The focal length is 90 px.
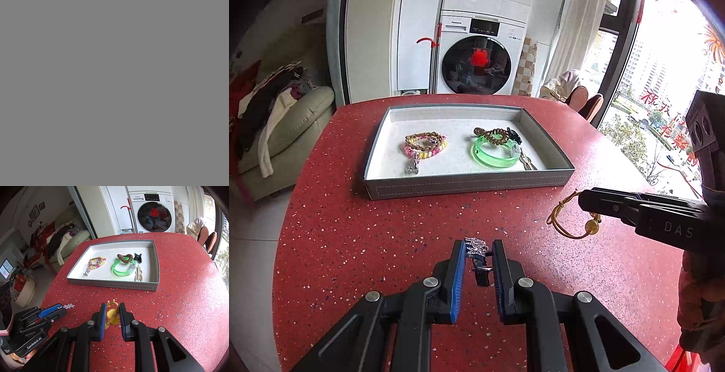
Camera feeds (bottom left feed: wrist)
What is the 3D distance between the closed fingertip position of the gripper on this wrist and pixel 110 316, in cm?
1.5

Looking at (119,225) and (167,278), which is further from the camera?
(119,225)

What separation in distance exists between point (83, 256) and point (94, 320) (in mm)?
334

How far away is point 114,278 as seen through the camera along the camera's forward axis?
0.861 feet

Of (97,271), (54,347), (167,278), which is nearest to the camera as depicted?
(54,347)

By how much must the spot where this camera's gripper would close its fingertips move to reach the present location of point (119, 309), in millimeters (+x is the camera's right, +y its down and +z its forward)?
(9, -4, -18)

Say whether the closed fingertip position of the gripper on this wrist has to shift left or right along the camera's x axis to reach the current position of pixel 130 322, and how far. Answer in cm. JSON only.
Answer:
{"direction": "right", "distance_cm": 1.7}

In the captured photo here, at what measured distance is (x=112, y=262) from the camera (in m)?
0.309

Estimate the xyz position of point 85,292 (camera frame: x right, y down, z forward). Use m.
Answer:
(-0.082, 0.029, 0.265)

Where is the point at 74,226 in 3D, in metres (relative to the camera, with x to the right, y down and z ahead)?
(-0.584, -0.879, 1.048)

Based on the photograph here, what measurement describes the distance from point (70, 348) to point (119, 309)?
0.076 m

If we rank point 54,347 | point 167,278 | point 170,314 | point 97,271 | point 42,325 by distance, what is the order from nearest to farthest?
point 54,347 < point 42,325 < point 170,314 < point 167,278 < point 97,271

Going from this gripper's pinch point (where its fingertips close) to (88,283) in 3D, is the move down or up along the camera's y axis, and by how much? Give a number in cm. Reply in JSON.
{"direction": "up", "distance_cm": 3.8}

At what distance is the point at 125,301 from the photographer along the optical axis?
21.2 centimetres

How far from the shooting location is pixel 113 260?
0.315 m

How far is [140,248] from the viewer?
323 millimetres

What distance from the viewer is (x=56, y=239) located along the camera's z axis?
0.925m

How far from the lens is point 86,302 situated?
24.3 centimetres

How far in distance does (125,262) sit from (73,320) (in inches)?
9.33

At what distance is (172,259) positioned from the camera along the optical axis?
25.1 centimetres

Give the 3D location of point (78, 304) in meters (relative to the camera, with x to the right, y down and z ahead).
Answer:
(-0.102, 0.062, 0.247)

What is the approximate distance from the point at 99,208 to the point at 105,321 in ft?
3.676

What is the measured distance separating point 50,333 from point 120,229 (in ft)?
4.850

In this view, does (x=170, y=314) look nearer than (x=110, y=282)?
Yes

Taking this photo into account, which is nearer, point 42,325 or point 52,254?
point 42,325

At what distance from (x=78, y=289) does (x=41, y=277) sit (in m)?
2.306

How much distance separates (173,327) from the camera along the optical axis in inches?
5.43
